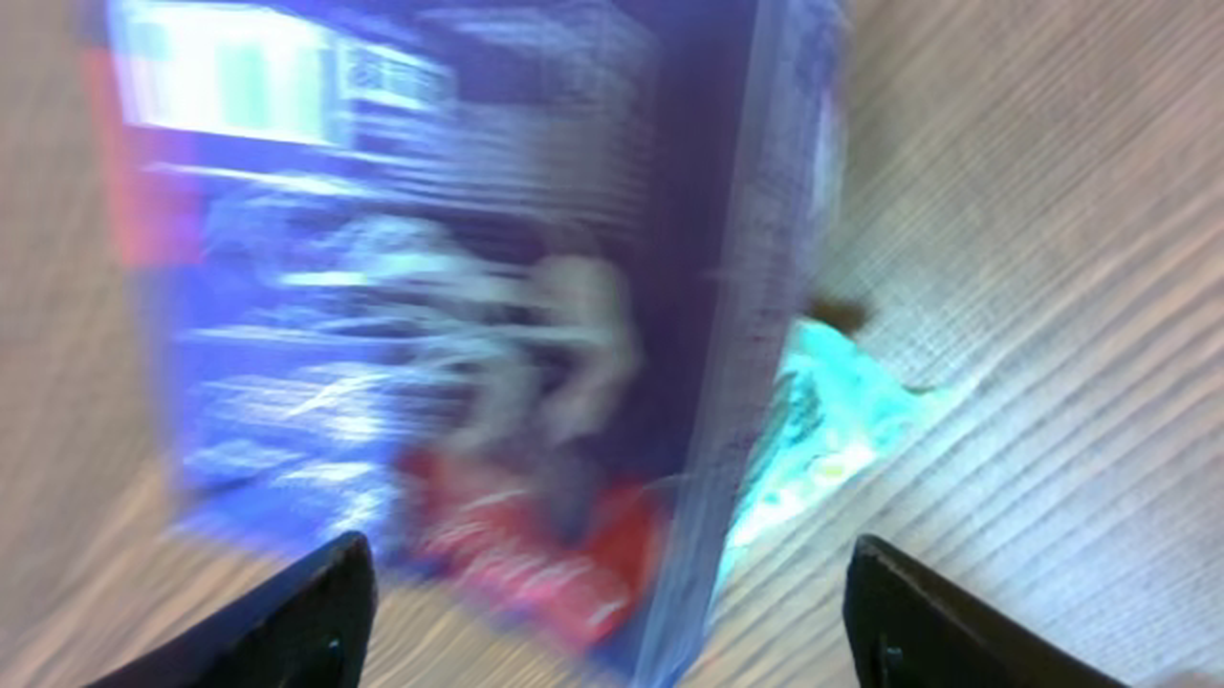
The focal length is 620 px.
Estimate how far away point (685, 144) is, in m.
0.15
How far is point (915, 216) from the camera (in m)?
0.16
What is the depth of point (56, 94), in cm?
15.1
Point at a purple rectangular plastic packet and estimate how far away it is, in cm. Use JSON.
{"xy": [469, 201], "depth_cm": 15.5}
